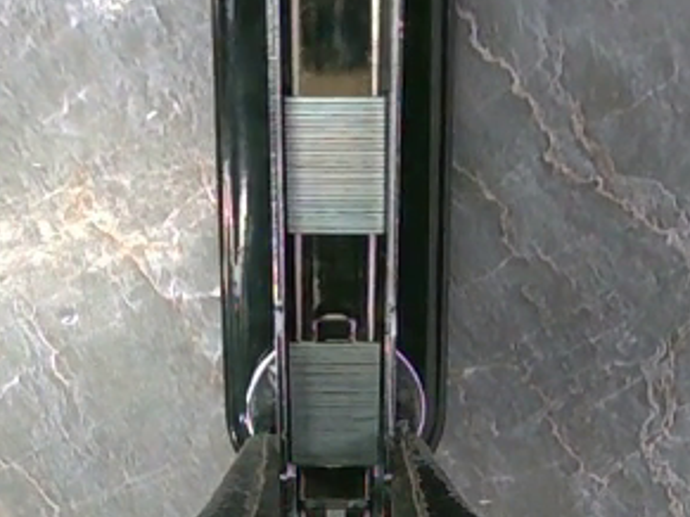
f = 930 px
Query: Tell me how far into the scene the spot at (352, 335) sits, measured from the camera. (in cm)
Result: 13.5 cm
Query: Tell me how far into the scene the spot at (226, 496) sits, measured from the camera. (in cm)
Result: 11.4 cm
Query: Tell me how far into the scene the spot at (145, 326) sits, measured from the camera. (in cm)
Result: 15.3 cm
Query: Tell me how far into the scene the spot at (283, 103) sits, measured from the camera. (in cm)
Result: 12.6 cm
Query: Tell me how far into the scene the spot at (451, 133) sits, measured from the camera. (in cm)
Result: 14.3 cm
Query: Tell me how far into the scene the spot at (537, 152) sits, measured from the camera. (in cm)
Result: 14.5 cm
